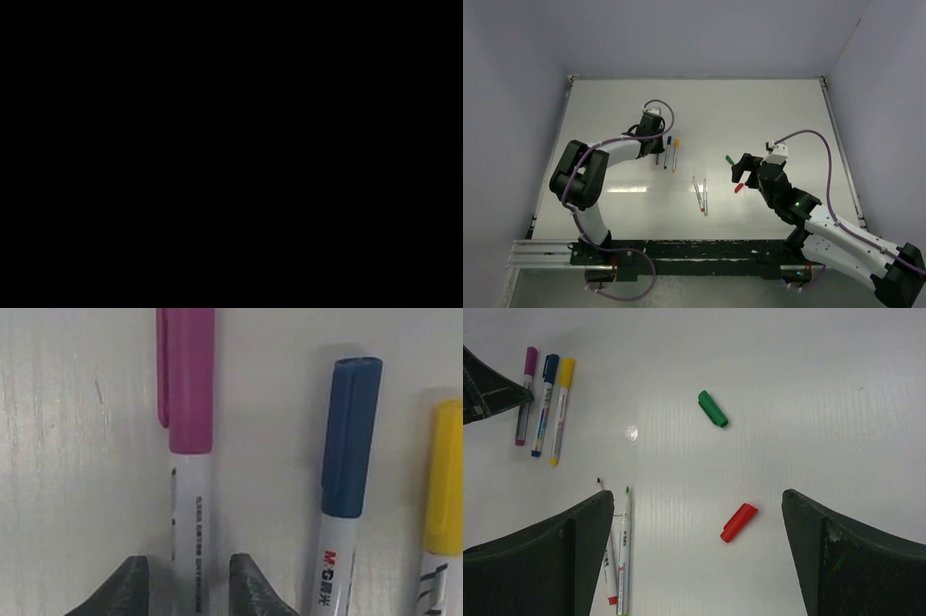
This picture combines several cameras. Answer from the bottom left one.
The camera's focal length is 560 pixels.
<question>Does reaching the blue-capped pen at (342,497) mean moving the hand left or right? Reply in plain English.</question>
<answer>From the hand's current position, the blue-capped pen at (342,497) is to the right.</answer>
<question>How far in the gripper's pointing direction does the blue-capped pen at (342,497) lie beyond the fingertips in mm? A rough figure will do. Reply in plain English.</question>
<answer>Projected onto the approach axis, the distance from the fingertips to the blue-capped pen at (342,497) comes to 11 millimetres.</answer>
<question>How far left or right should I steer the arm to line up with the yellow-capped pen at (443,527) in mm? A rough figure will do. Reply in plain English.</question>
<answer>In the left-right direction, the yellow-capped pen at (443,527) is displaced from the claw by 68 millimetres right.</answer>
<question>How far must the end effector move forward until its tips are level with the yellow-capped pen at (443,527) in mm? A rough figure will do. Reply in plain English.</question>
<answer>Depth-wise, along the approach, the yellow-capped pen at (443,527) lies in front of the fingers by 8 millimetres.</answer>
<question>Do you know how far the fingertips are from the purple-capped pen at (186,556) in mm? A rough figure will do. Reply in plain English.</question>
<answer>The distance from the fingertips to the purple-capped pen at (186,556) is 3 millimetres.</answer>
